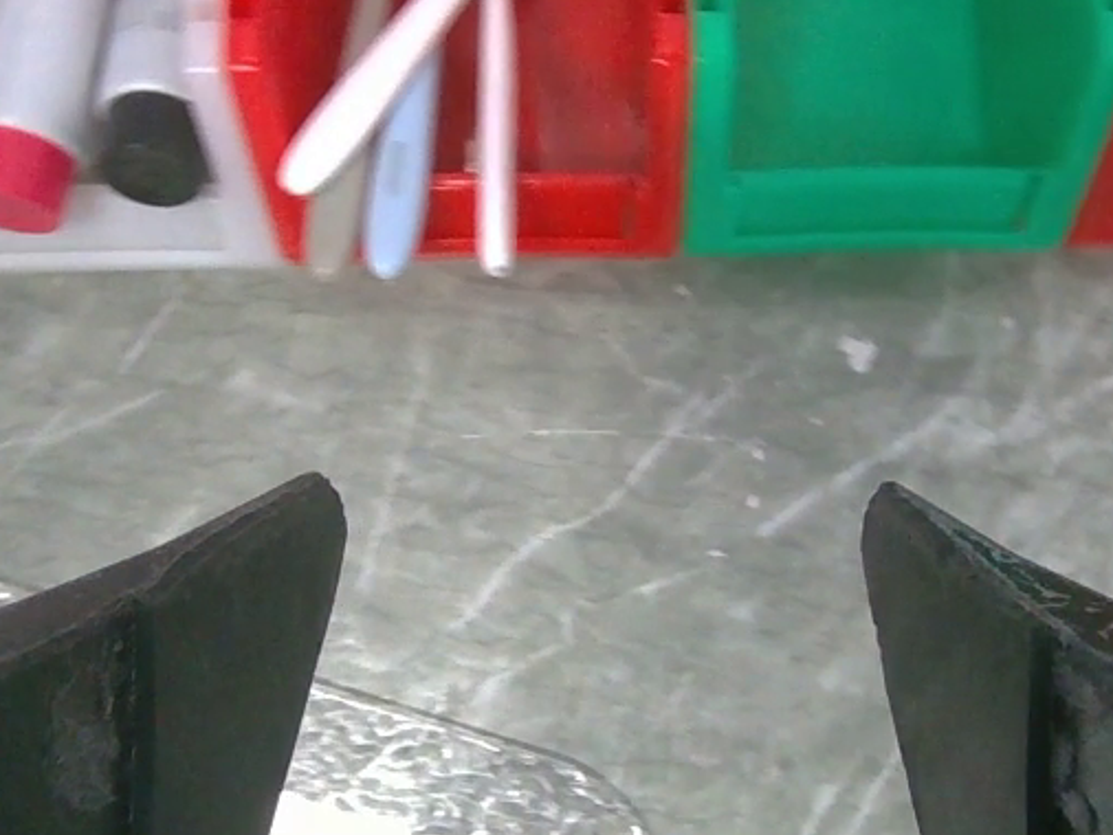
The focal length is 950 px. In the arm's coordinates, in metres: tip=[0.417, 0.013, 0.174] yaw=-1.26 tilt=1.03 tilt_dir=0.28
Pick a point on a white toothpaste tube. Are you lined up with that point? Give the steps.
White toothpaste tube: pixel (27, 88)
Going straight down, the gripper lands at: (592, 504)
Gap right in the image ≈ -0.154 m
Gap up in the image ≈ 0.107 m
Image right, in the arm's axes = (cos(yaw), sin(yaw)) = (cos(-1.26), sin(-1.26)) = (0.306, -0.952)
Image up, in the arm's axes = (-sin(yaw), cos(yaw)) = (0.952, 0.306)
Move = gap right × image right + gap up × image up = -0.154 × (0.306, -0.952) + 0.107 × (0.952, 0.306) = (0.055, 0.179) m
New position = tip + move = (0.417, 0.013) + (0.055, 0.179) = (0.472, 0.192) m
Distance to move = √(0.055² + 0.179²) = 0.187 m
Lined up (within 0.02 m)? 0.187 ≥ 0.02, so no
